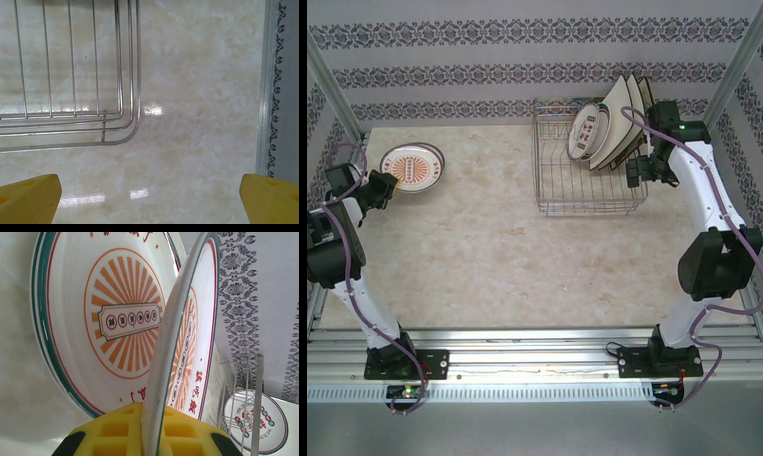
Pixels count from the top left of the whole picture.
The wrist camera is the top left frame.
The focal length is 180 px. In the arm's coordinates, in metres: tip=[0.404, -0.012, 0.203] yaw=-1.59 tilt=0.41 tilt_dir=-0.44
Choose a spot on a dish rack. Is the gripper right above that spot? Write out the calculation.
Dish rack: pixel (138, 70)
Going straight down, the gripper lands at: (127, 127)
Error right in the picture ≈ 0.017 m
Error up in the picture ≈ 0.086 m
Picture right, in the arm's axes = (cos(yaw), sin(yaw)) = (cos(-1.59), sin(-1.59)) = (-0.019, -1.000)
Picture up, in the arm's axes = (-sin(yaw), cos(yaw)) = (1.000, -0.019)
Move = error right × picture right + error up × picture up = 0.017 × (-0.019, -1.000) + 0.086 × (1.000, -0.019) = (0.086, -0.019) m
Target = tip + move = (0.404, -0.012) + (0.086, -0.019) = (0.490, -0.031) m
Length of the move = √(0.086² + (-0.019)²) = 0.088 m
Lined up (within 0.02 m)? 0.088 ≥ 0.02, so no
